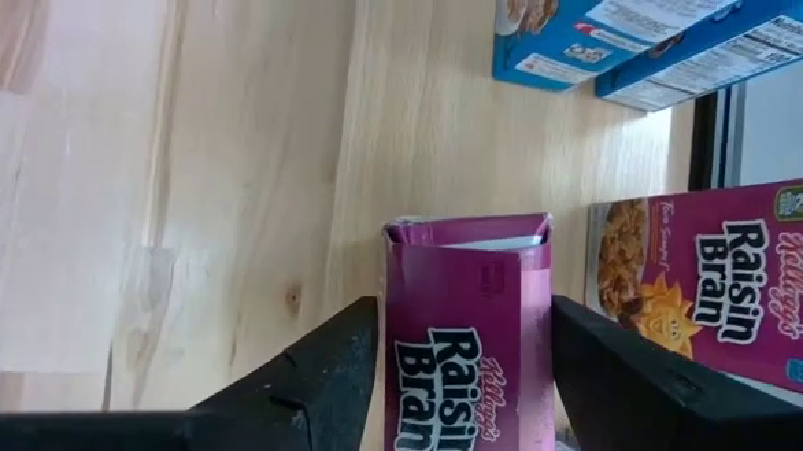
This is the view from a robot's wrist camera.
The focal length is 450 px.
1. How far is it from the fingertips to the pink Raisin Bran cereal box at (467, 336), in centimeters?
approx. 1.7 centimeters
